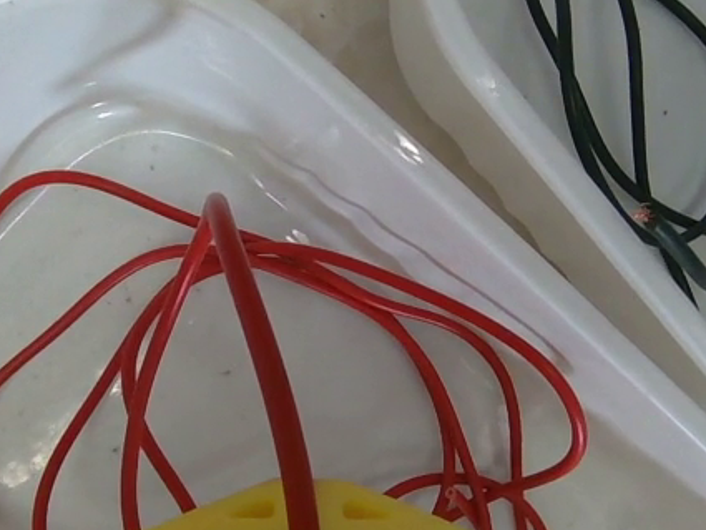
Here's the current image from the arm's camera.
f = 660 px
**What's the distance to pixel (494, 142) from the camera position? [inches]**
4.8in

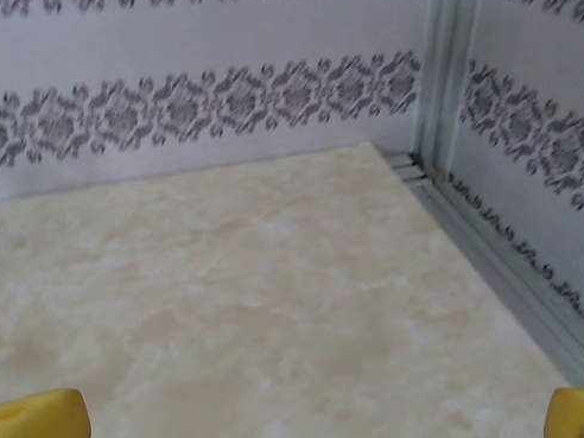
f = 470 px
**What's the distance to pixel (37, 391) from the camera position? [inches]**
11.8in

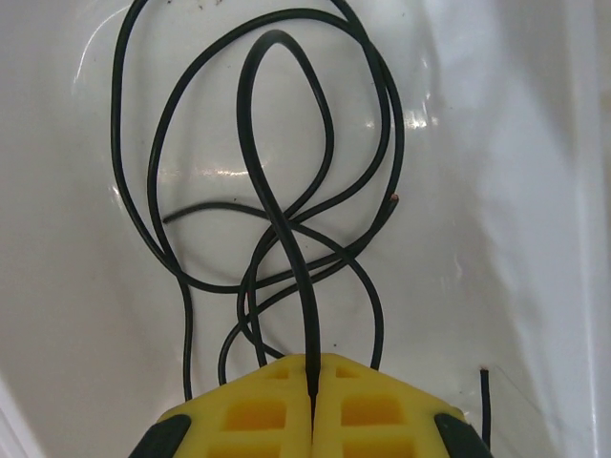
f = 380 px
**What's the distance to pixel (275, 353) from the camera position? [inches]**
6.4in

